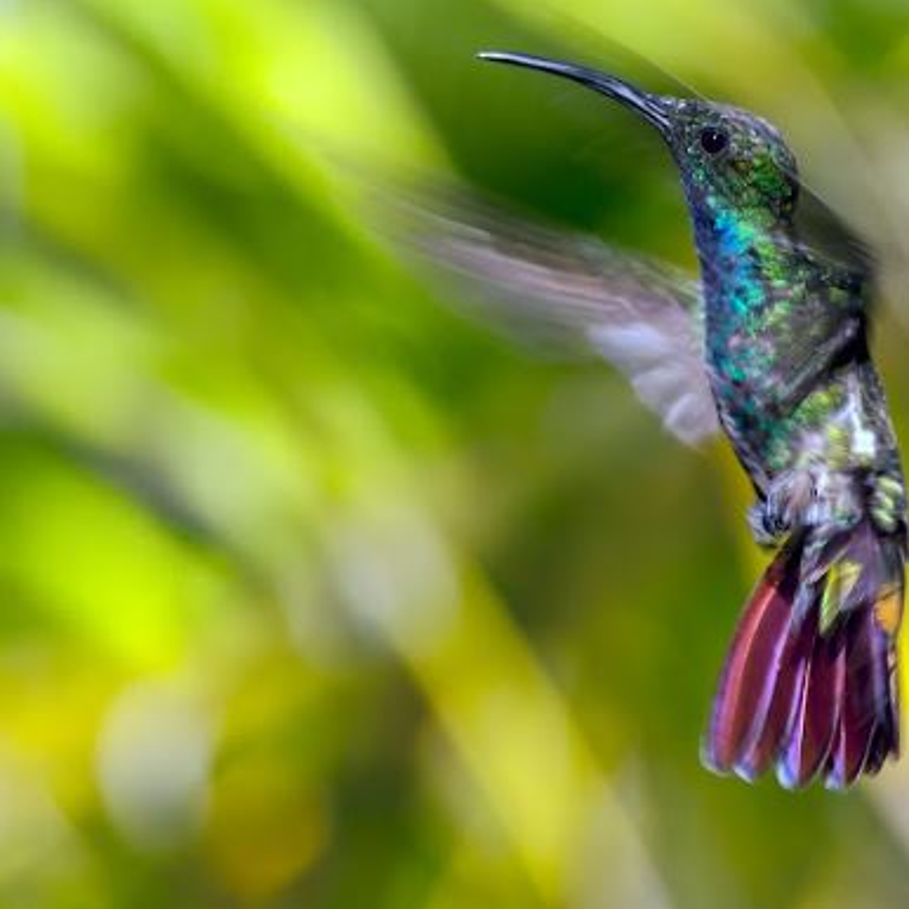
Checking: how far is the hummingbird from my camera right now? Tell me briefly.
Depth: 40.6 centimetres.
